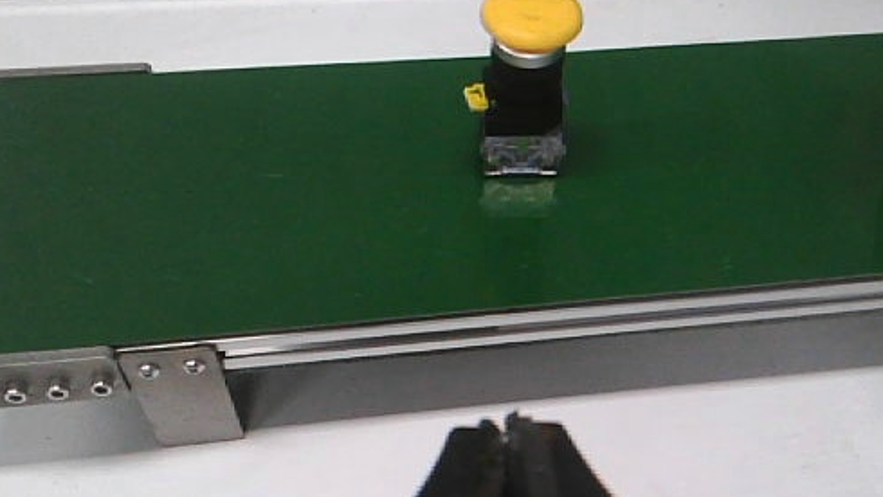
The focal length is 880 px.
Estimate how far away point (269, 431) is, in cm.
37.5
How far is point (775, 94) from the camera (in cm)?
41.9
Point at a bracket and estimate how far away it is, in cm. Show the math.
Position in the image: (184, 391)
Endpoints: (142, 406), (226, 380)
Apparent size = √((226 − 142)² + (406 − 380)²) = 88 px
Real size ≈ 3.5 cm
Depth = focal length × real size ÷ apparent size = 880 × 3.5 ÷ 88 = 35.0 cm
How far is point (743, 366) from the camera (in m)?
0.412
